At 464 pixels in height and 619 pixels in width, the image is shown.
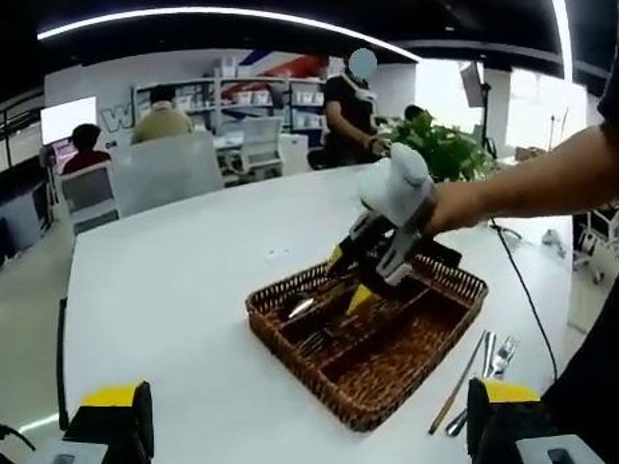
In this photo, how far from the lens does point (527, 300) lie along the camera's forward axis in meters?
0.460

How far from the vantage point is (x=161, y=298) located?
46.4 cm

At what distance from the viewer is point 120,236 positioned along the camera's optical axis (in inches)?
28.99

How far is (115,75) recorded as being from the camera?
3.390m

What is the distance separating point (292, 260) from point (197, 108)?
15.866ft

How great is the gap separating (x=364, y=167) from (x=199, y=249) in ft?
3.793

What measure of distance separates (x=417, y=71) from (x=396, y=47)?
841 millimetres

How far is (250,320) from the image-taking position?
395mm

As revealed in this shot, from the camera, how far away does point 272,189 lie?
44.09 inches

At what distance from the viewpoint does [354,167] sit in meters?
1.546

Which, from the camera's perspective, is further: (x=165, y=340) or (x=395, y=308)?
(x=395, y=308)

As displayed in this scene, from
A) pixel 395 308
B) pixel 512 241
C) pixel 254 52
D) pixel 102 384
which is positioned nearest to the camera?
pixel 102 384

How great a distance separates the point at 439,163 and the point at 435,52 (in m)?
5.558

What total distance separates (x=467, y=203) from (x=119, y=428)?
1.117ft

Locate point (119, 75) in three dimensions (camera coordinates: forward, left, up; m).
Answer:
(3.432, 3.133, 2.787)

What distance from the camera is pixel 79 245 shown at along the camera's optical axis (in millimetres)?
675

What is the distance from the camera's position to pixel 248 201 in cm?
98.4

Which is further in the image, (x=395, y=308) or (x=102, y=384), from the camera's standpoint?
(x=395, y=308)

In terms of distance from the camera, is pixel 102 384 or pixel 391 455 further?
pixel 102 384

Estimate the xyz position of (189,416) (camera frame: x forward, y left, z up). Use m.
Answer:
(0.258, 0.143, -0.215)

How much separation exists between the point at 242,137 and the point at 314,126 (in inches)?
97.97

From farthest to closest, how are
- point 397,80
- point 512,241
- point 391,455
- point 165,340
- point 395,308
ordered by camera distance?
point 397,80, point 512,241, point 395,308, point 165,340, point 391,455

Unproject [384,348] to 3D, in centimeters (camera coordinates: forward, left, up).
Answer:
(37.0, -10.9, -16.4)
